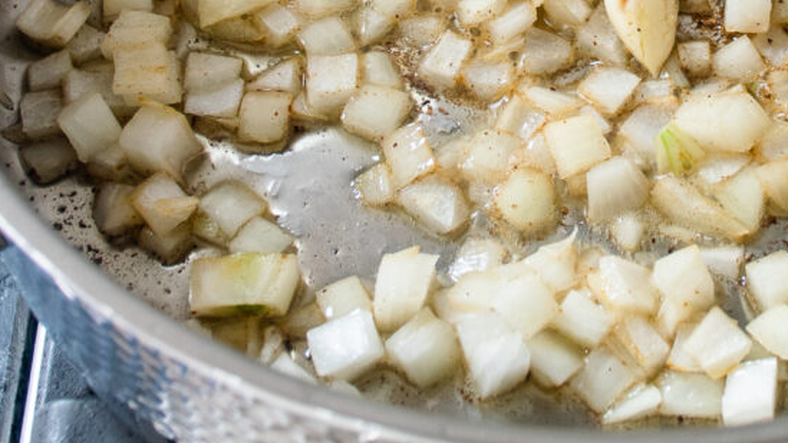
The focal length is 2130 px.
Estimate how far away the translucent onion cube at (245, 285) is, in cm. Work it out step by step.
Edge pixels: (189, 285), (299, 283)
Physical span ≈ 2.3 cm
Apparent span = √((299 - 189)² + (285 - 283)²) = 110 px
Distance = focal length · physical span / apparent span = 2130 · 2.3 / 110 = 44.5 cm
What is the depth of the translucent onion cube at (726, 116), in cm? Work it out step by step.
Edge pixels: (672, 123), (768, 123)
Physical span ≈ 2.1 cm
Apparent span = 768 - 672 = 96 px
Distance = focal length · physical span / apparent span = 2130 · 2.1 / 96 = 46.6 cm
